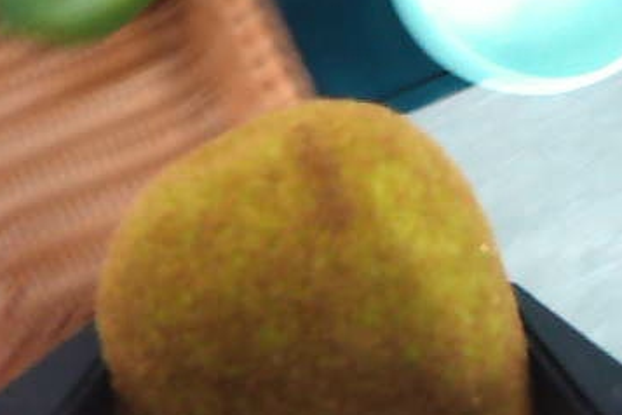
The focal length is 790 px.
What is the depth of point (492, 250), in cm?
9.3
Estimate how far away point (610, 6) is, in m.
0.358
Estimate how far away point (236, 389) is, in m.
0.085
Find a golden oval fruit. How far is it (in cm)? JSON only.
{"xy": [311, 321], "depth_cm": 8.6}
